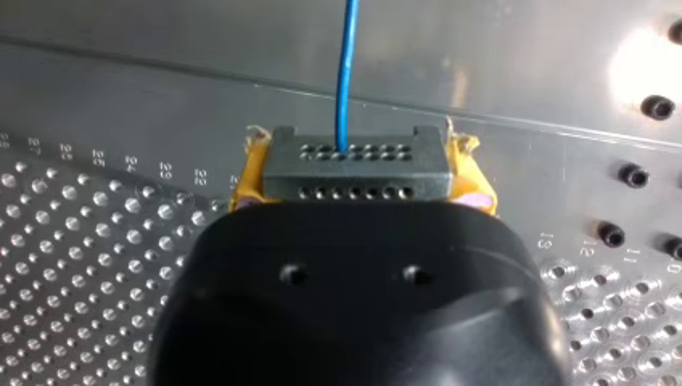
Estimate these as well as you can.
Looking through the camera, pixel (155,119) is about 25 centimetres away.
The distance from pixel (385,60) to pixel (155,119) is 12 centimetres.
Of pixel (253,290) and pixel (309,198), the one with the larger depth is pixel (309,198).
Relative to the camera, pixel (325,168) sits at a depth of 11 centimetres.
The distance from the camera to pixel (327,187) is 11 centimetres.
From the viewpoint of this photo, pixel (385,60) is 22 centimetres away.
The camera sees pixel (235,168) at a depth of 25 centimetres.
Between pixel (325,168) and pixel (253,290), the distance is 5 centimetres.
